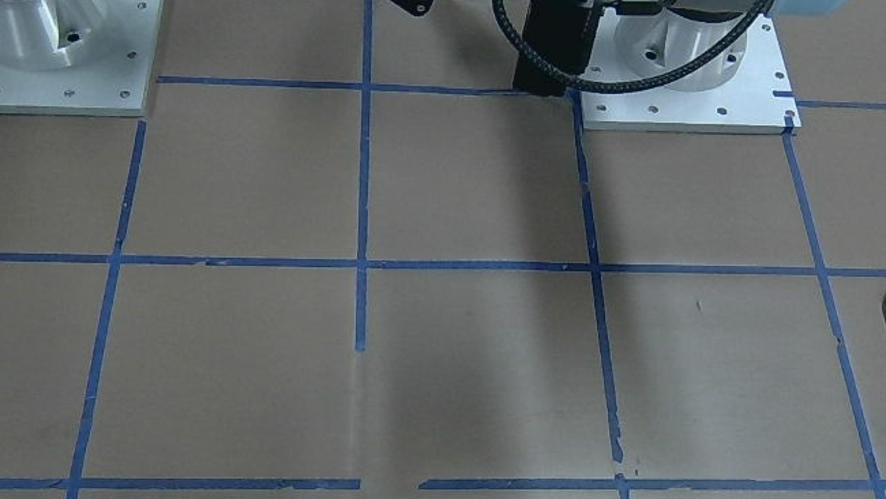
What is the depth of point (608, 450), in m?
0.879
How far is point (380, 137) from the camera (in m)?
1.048
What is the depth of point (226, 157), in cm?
103.3
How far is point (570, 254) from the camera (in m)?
0.987
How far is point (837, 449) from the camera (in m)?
0.892
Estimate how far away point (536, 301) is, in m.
0.952
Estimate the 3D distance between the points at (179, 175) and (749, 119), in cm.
64.4
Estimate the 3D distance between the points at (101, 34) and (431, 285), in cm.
49.8
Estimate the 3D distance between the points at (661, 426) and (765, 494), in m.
0.110
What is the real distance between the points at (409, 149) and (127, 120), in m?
0.314
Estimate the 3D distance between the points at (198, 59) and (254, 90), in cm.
8.1
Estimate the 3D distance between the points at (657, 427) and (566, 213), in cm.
25.7
